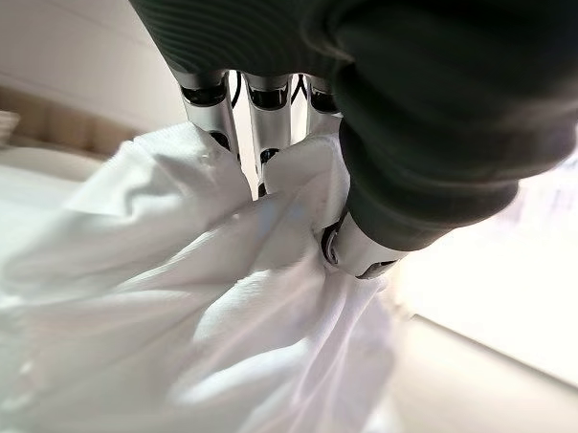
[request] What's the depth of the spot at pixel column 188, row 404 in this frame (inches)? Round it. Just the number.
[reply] 4
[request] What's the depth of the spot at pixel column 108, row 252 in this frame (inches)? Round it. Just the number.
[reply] 4
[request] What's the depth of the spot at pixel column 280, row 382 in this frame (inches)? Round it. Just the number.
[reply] 4
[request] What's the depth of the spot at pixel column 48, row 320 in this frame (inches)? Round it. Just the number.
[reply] 4
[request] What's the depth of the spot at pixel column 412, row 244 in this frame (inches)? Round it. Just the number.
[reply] 3
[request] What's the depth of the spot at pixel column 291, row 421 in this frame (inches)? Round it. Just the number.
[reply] 4
